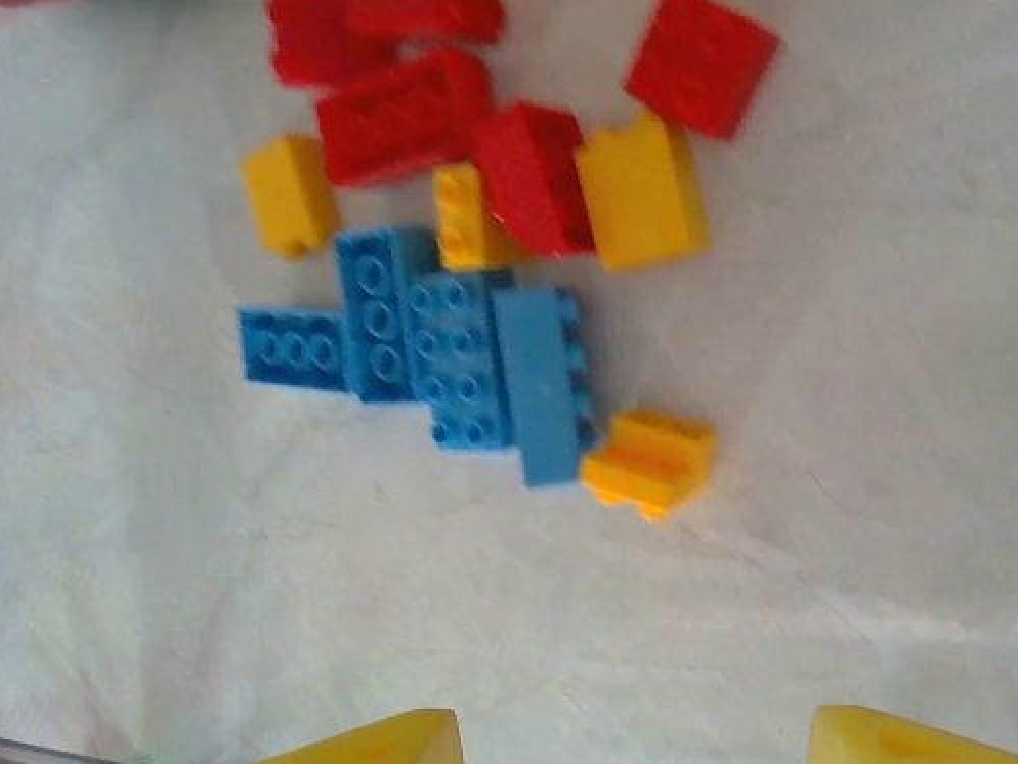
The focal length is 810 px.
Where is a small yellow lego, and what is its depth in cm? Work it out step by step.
Location: (635, 171)
Opposite edges: (627, 130), (658, 261)
Size in pixels = sqrt((658 - 627)^2 + (261 - 130)^2) = 135 px
Real size: about 4.0 cm
Depth = focal length * real size / size in pixels = 810 * 4.0 / 135 = 24.0 cm
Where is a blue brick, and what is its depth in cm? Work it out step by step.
Location: (539, 330)
Opposite edges: (533, 288), (561, 483)
Size in pixels = sqrt((561 - 533)^2 + (483 - 288)^2) = 197 px
Real size: about 6.2 cm
Depth = focal length * real size / size in pixels = 810 * 6.2 / 197 = 25.5 cm
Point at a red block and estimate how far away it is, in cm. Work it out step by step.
Location: (703, 54)
Opposite edges: (646, 38), (754, 92)
Size in pixels = sqrt((754 - 646)^2 + (92 - 38)^2) = 121 px
Real size: about 3.4 cm
Depth = focal length * real size / size in pixels = 810 * 3.4 / 121 = 22.8 cm
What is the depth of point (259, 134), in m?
0.336
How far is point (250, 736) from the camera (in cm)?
44.3
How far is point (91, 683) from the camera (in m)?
0.524
